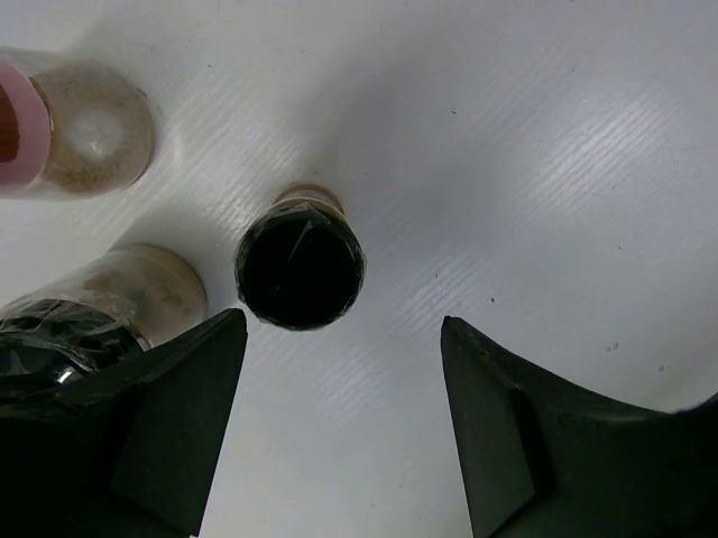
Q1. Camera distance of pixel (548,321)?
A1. 265 mm

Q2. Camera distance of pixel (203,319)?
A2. 242 mm

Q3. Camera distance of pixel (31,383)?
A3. 132 mm

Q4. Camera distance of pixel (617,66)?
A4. 228 mm

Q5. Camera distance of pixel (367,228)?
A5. 240 mm

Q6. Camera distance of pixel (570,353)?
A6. 273 mm

